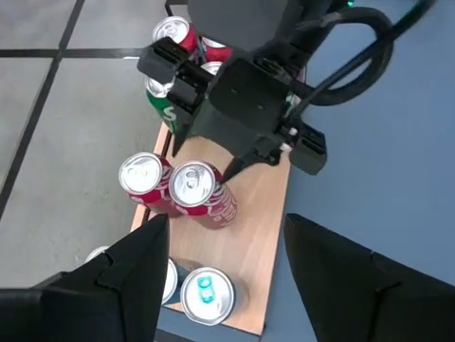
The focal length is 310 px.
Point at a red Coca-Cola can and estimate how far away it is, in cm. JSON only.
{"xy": [202, 196], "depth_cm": 33.0}
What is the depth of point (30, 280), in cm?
146.4
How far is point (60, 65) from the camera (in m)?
1.929
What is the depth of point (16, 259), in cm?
152.6
